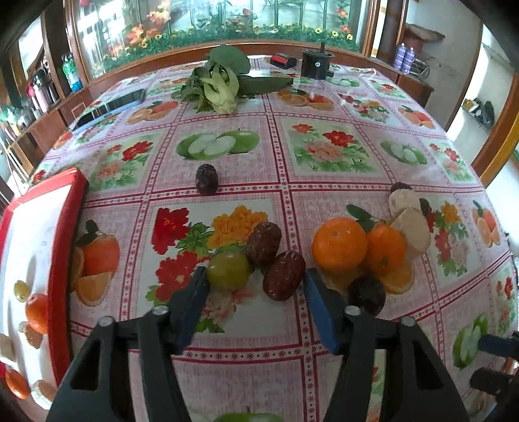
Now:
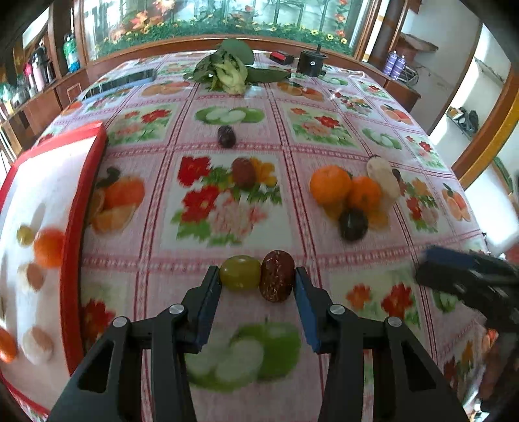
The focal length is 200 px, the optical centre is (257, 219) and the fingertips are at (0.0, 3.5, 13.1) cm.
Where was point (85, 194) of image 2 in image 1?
[64, 252]
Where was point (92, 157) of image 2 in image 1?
[68, 210]
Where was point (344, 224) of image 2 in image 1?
[355, 297]
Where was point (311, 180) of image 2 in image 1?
[315, 238]
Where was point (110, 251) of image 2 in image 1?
[92, 322]
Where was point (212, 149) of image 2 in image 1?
[192, 196]
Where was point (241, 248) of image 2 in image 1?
[220, 336]
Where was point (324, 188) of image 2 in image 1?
[331, 252]
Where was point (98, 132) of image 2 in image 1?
[73, 180]
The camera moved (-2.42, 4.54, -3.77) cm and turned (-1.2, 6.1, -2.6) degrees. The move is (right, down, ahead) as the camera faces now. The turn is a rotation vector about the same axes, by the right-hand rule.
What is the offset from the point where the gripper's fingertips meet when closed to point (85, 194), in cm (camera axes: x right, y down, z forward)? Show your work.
Match in image 1: (64, 252)
Lens distortion: too large to triangulate
Depth ~ 12.6 cm
Right of the camera ~ -15.0 cm
Down from the camera ~ -2.2 cm
From the fingertips = (right, down, depth) - fingertips = (-15.0, -2.2, 12.6) - (0.0, 3.5, 13.1) = (-15.0, -5.7, -0.5) cm
If I closed now, would that point be between the fingertips? no
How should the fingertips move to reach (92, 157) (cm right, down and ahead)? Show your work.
Match in image 1: (68, 210)
Lens distortion: too large to triangulate
Depth ~ 13.6 cm
Right of the camera ~ -15.7 cm
Down from the camera ~ -5.9 cm
From the fingertips = (right, down, depth) - fingertips = (-15.7, -5.9, 13.6) - (0.0, 3.5, 13.1) = (-15.7, -9.4, 0.5) cm
If I closed now, would that point be between the fingertips? no
